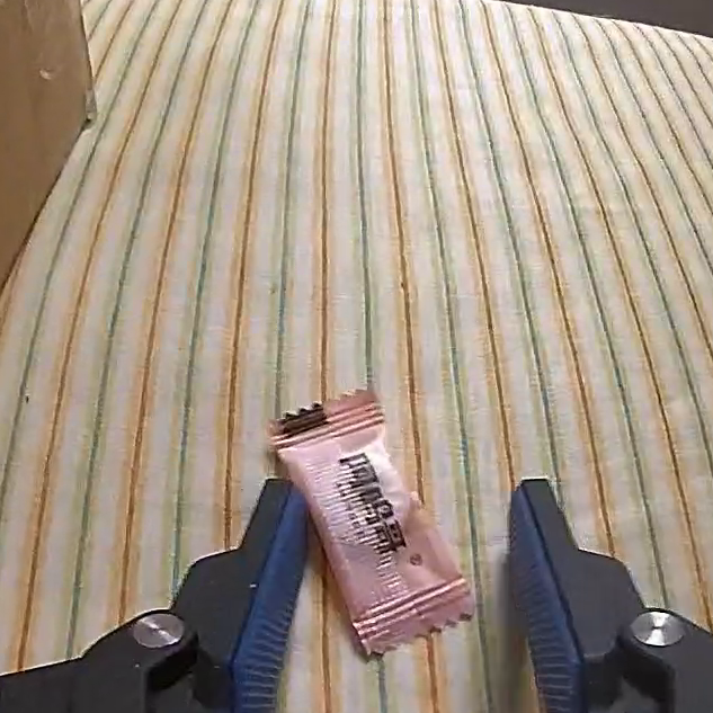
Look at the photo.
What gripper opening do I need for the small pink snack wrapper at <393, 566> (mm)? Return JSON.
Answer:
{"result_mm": 20}
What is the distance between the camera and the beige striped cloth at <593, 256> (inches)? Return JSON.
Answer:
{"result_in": 7.0}
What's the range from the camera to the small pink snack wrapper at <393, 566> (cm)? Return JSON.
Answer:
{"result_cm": 12.1}
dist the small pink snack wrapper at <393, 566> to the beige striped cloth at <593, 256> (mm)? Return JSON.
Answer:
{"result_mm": 98}
